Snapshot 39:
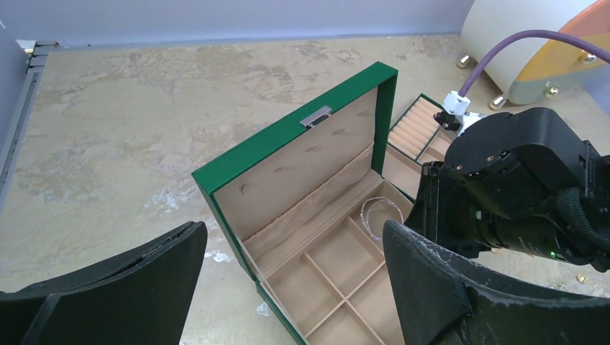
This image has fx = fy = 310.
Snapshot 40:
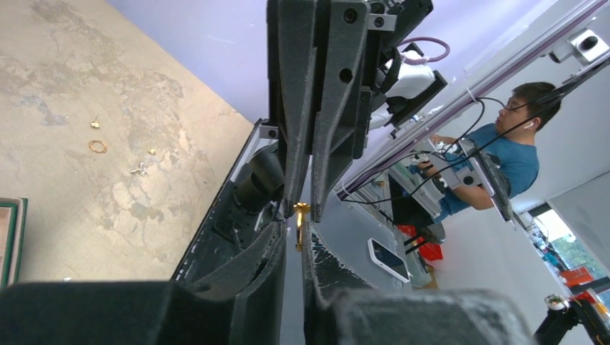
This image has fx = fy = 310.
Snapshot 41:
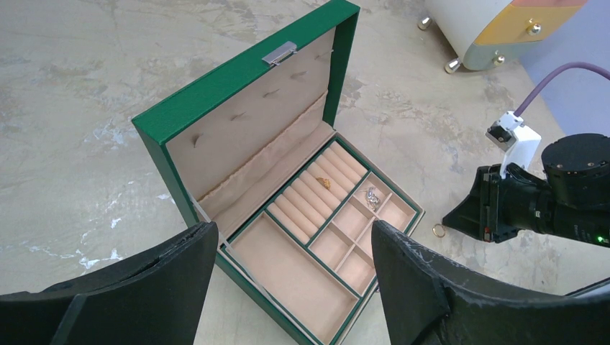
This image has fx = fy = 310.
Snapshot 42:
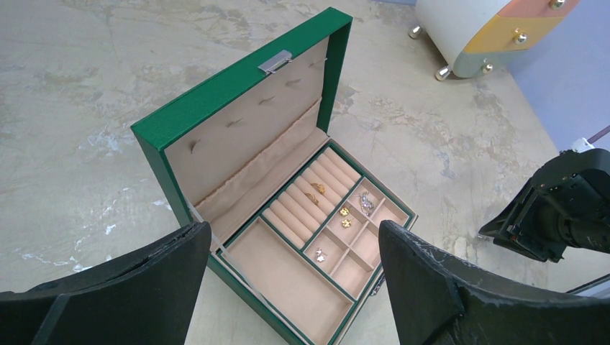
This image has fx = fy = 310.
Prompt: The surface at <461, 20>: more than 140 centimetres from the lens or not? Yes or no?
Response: No.

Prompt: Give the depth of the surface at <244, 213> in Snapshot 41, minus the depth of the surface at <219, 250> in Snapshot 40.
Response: -14.2 centimetres.

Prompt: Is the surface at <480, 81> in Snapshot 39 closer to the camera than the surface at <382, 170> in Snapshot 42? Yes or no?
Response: No.

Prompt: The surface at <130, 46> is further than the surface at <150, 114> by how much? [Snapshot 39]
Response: 8.0 centimetres.

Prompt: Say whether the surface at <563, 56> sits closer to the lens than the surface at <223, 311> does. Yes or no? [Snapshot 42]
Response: No.

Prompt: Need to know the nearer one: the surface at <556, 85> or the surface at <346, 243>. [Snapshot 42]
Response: The surface at <346, 243>.

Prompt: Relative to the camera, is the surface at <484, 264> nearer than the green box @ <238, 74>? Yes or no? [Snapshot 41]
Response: No.

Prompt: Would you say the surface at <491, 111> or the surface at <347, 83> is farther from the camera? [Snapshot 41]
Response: The surface at <491, 111>.

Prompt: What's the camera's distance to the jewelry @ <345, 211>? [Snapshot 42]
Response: 41.0 centimetres.

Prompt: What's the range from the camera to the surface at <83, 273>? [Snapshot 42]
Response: 8.2 centimetres.

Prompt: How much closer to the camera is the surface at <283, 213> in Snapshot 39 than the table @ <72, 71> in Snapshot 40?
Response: 13.9 centimetres.

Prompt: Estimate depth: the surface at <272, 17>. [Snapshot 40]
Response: 18.3 centimetres.

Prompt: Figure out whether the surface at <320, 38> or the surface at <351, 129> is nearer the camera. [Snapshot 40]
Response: The surface at <320, 38>.

